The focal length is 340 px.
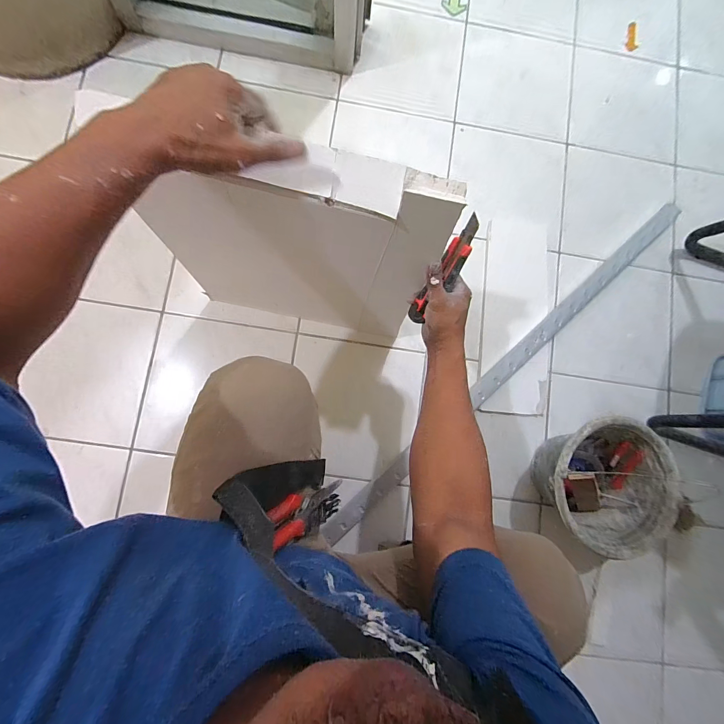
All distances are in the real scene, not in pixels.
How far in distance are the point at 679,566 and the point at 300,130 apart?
132.0cm

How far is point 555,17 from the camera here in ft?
2.98

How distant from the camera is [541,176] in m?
0.84

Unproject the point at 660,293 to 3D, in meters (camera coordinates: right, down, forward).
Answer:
(0.739, -0.169, 0.841)

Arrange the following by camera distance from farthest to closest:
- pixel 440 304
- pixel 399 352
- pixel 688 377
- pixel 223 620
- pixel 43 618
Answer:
1. pixel 688 377
2. pixel 399 352
3. pixel 440 304
4. pixel 223 620
5. pixel 43 618

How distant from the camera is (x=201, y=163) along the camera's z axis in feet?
0.98

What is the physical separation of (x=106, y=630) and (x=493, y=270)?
0.85 m

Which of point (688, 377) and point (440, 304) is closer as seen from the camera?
point (440, 304)

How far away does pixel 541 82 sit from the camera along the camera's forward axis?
0.88m

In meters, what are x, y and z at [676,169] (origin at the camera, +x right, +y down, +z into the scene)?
(0.807, -0.495, 0.871)

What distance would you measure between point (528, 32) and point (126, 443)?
55.89 inches

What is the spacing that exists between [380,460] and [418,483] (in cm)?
31.9

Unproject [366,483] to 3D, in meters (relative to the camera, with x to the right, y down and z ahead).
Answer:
(0.010, 0.259, 0.726)

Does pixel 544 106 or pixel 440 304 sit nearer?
pixel 440 304

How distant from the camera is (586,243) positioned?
0.84 m

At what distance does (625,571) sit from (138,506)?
104.6 cm

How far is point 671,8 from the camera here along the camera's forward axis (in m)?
0.94

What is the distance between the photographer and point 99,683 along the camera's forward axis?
157 mm

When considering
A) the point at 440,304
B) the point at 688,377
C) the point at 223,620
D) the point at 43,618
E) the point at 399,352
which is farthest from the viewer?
the point at 688,377

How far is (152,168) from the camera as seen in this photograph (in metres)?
0.28

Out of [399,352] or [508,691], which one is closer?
[508,691]

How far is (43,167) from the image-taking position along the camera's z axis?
0.25 m

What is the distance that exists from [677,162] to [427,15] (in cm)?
75.5
